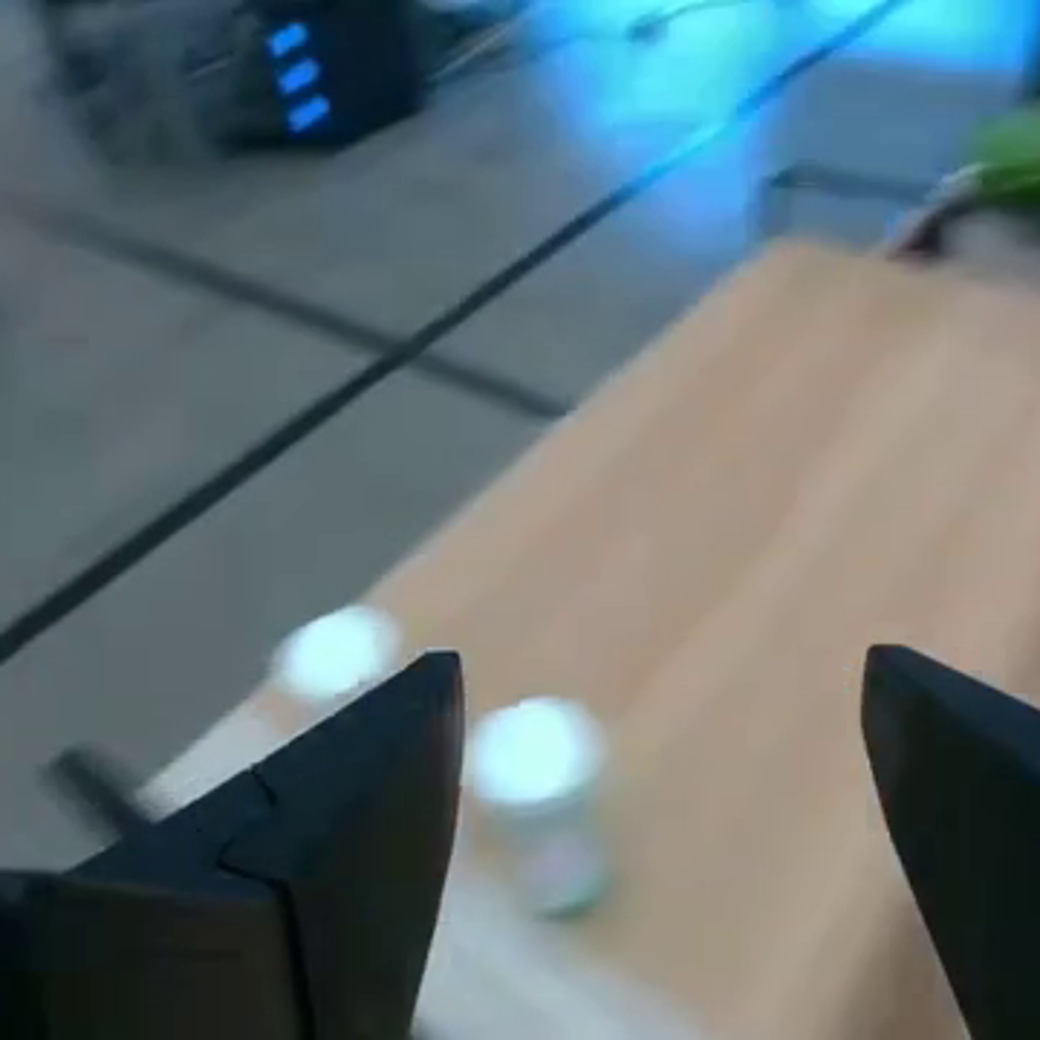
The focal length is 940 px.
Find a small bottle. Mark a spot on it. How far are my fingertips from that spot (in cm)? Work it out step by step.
Where the fingertips would meet: pixel (662, 692), depth: about 11.0 cm
Small bottle: pixel (538, 749), depth: about 20.6 cm
Forward = object depth - fingertip depth = 20.6 - 11.0 = 9.6 cm
Right of the fingertips: about -1.8 cm
Down from the fingertips: about 2.9 cm
Straight-line distance = sqrt(forward^2 + right^2 + down^2) = sqrt(9.6^2 + (-1.8)^2 + 2.9^2) = 10.2 cm
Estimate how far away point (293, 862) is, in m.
0.06
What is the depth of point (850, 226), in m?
2.31
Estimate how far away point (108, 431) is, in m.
2.06
